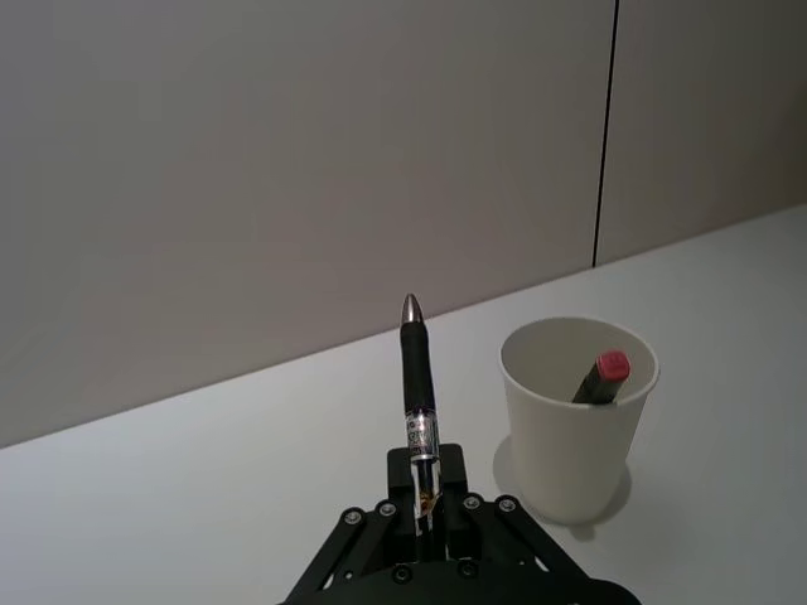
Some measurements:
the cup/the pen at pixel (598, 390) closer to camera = pen
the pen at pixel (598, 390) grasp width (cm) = 1.4
